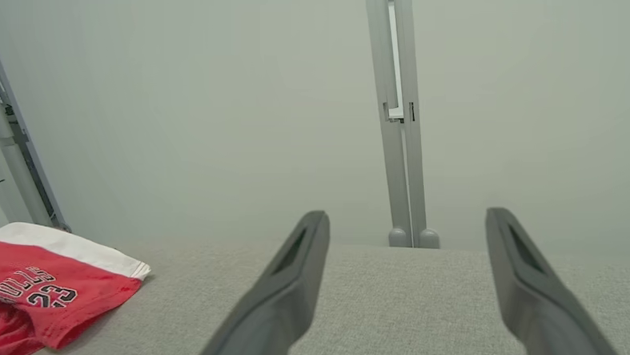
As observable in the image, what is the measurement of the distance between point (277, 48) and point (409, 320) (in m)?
0.62

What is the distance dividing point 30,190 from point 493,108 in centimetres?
125.4

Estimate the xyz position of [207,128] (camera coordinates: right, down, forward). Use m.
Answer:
(-0.231, -0.108, 0.948)

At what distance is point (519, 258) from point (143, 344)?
1.302 ft

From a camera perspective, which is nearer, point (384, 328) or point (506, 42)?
point (384, 328)

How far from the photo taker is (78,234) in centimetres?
127.6

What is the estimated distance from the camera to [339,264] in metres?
0.48

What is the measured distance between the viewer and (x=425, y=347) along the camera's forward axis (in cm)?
31.0

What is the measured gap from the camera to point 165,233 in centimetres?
112.2

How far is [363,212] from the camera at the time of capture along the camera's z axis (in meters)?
0.84

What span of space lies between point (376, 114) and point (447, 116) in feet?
0.45

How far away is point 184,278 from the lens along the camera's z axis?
20.13 inches

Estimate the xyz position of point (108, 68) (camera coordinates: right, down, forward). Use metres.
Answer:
(-0.465, -0.249, 1.014)

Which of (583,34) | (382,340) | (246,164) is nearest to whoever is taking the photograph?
(382,340)

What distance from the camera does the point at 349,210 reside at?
85.7 cm

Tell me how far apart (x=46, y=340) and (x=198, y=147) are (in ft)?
2.00

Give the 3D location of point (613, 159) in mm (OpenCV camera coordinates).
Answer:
(500, -33, 584)

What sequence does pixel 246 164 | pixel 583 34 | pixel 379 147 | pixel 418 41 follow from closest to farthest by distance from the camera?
pixel 583 34
pixel 418 41
pixel 379 147
pixel 246 164

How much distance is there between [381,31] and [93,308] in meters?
0.58

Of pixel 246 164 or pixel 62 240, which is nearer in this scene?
pixel 62 240

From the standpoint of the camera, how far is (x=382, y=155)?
781 mm

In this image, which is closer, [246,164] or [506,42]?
[506,42]

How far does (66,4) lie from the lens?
100.4 cm
